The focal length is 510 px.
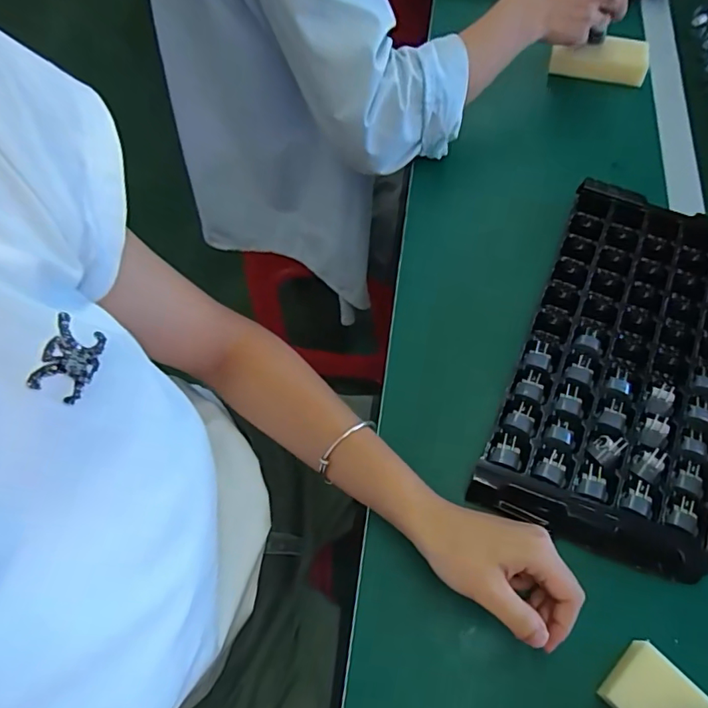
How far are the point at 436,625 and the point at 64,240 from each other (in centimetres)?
33.6

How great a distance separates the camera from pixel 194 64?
70.9cm

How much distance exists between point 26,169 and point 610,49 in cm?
67.2

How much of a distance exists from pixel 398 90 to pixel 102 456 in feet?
1.443

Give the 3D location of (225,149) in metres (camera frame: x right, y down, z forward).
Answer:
(-0.159, -0.269, 0.772)

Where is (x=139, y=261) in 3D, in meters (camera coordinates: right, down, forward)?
(-0.131, -0.056, 0.368)

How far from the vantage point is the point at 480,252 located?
0.744 m

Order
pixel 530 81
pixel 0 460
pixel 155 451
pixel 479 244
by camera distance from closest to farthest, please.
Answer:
pixel 0 460 → pixel 155 451 → pixel 530 81 → pixel 479 244

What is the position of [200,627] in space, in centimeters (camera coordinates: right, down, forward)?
(-8.8, 16.6, 30.6)

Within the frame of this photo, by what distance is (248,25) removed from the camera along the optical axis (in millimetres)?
622

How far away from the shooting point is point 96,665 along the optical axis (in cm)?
23.9

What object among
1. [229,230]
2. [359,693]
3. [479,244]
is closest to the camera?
[359,693]

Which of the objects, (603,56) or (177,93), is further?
(177,93)

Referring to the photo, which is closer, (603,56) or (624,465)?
(624,465)

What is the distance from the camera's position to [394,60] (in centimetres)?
54.0

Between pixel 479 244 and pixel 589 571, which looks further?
pixel 479 244

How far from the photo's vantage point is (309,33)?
51.6cm

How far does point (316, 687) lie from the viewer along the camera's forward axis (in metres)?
0.480

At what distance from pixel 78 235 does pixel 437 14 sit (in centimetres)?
77.4

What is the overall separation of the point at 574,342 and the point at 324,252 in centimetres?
47.2

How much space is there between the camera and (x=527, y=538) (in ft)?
1.054

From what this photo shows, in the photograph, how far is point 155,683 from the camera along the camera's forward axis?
26.6 centimetres

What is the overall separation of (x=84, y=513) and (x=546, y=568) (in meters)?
0.267
